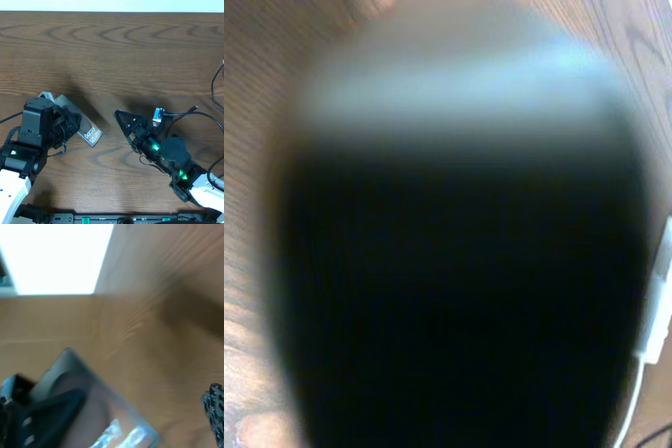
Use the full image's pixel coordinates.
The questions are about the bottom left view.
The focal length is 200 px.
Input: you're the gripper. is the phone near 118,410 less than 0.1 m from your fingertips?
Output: yes
